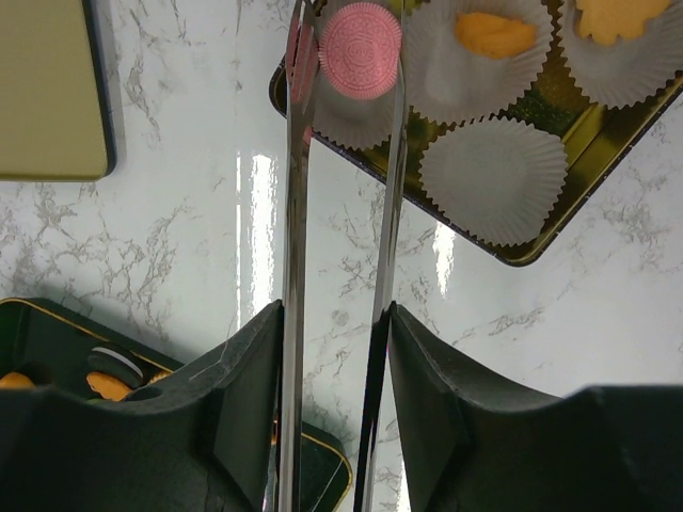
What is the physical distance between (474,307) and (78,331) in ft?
1.031

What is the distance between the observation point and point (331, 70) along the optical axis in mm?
200

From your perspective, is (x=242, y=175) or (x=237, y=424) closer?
(x=237, y=424)

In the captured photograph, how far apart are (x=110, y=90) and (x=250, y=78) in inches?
3.96

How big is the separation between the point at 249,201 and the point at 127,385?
0.591 ft

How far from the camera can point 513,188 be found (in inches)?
8.93

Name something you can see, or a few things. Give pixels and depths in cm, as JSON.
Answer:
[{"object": "paper cup", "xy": [342, 128], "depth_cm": 22.7}, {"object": "tin", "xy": [555, 228], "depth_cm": 22.4}]

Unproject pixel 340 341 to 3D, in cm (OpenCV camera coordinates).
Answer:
(0.1, 6.4, 31.3)

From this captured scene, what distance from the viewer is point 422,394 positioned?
0.089 m

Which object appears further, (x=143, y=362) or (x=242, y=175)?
(x=143, y=362)

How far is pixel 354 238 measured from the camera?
28.8 cm

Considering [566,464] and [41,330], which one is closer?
[566,464]

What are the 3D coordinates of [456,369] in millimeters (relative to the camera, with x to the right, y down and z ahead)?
(24, 24, 87)

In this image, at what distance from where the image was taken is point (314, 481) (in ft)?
1.156

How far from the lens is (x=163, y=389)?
0.076 meters

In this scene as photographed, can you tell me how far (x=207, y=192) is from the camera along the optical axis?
0.294 meters

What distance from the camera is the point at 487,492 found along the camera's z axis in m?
0.058

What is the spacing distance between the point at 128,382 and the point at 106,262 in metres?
0.095
